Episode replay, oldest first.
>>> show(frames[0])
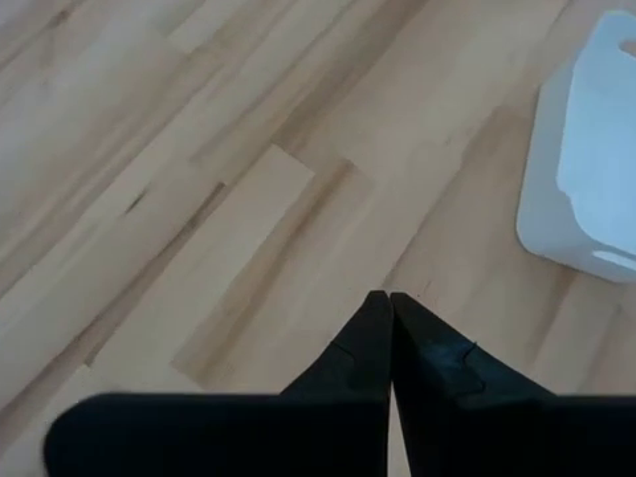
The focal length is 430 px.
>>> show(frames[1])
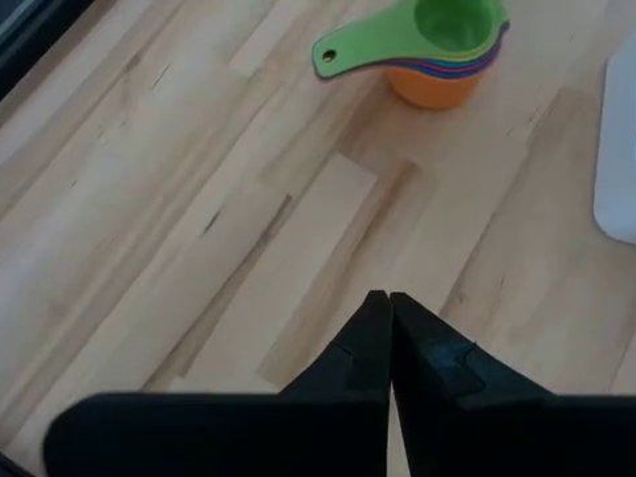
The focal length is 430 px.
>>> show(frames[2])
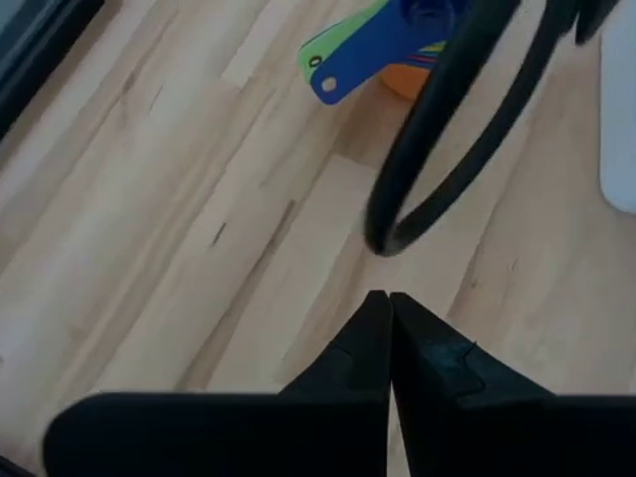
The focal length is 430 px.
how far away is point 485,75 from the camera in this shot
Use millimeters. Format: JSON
{"estimate_mm": 353}

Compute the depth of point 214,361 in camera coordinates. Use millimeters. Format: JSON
{"estimate_mm": 317}

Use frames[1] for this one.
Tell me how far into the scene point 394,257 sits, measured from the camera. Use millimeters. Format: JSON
{"estimate_mm": 325}

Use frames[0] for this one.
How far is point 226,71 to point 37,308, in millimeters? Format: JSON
{"estimate_mm": 218}

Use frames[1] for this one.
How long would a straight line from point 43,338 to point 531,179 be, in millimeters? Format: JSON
{"estimate_mm": 387}

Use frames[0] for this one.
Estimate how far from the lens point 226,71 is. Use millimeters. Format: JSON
{"estimate_mm": 351}

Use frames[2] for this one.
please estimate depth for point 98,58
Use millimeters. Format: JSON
{"estimate_mm": 386}

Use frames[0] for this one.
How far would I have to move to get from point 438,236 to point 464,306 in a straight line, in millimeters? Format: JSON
{"estimate_mm": 60}

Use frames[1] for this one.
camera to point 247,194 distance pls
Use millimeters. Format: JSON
{"estimate_mm": 341}

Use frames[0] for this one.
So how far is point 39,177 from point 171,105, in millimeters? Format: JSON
{"estimate_mm": 104}

